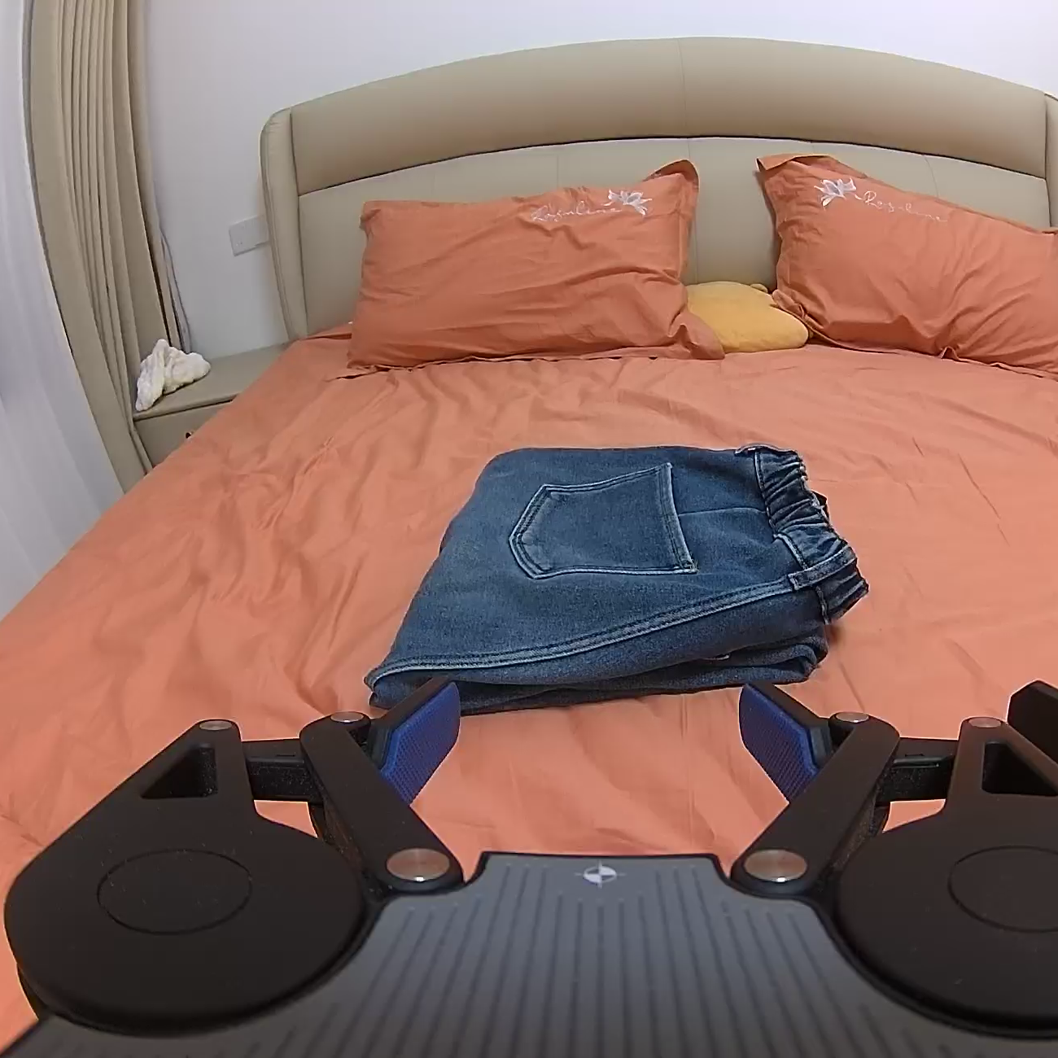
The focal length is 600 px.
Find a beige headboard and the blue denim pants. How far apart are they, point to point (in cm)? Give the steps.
Beige headboard: at (662, 123), depth ≈ 105.0 cm
Blue denim pants: at (621, 579), depth ≈ 42.0 cm
Offset across the image ≈ 92.0 cm
Depth offset = 105.0 - 42.0 = 63.0 cm
Total distance = √(offset across the image² + depth offset²) = √(92.0² + 63.0²) = 111.5 cm
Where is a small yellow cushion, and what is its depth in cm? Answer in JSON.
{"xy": [747, 318], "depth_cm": 100.1}
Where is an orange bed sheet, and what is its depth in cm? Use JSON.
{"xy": [230, 570], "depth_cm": 56.2}
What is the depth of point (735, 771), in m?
0.36
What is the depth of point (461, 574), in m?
0.44
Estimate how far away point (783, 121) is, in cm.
100.3
